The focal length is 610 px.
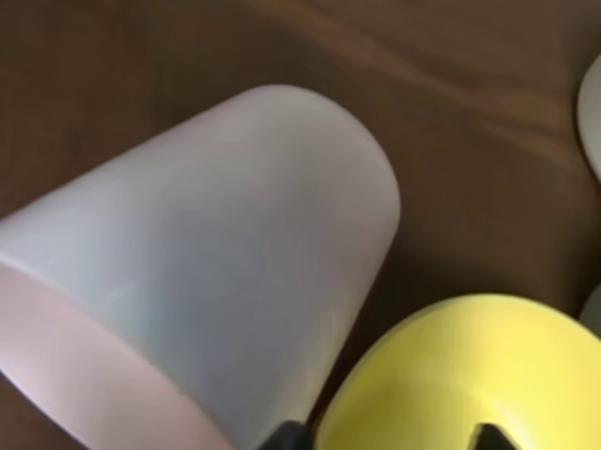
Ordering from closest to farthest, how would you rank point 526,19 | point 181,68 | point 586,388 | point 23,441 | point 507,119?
1. point 23,441
2. point 586,388
3. point 181,68
4. point 507,119
5. point 526,19

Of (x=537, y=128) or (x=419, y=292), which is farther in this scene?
(x=537, y=128)

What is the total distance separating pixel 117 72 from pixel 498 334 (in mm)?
138

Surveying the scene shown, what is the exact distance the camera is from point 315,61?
225 mm

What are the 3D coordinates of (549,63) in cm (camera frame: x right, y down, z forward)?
(11.7, -7.6, 27.6)

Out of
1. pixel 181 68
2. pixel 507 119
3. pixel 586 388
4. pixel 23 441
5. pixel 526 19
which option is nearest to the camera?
pixel 23 441

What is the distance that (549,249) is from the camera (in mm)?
233

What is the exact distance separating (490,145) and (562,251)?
0.170ft

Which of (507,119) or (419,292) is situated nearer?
(419,292)

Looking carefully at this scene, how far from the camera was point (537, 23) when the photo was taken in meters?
0.284

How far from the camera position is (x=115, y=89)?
19.3 cm

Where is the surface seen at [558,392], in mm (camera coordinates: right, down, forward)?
(79, 52, 177)

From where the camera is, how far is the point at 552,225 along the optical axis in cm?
23.9

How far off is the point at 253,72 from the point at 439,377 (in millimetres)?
119

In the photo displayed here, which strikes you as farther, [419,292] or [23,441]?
[419,292]

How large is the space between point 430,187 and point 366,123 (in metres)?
0.033

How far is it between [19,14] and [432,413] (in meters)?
0.171

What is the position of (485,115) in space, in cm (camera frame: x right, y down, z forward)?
(7.7, -4.5, 24.8)

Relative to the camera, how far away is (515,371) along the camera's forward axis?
0.593 ft

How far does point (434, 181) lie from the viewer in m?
0.224

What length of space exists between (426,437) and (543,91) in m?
0.167

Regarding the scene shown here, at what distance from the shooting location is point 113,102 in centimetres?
19.1

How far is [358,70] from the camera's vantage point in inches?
9.09
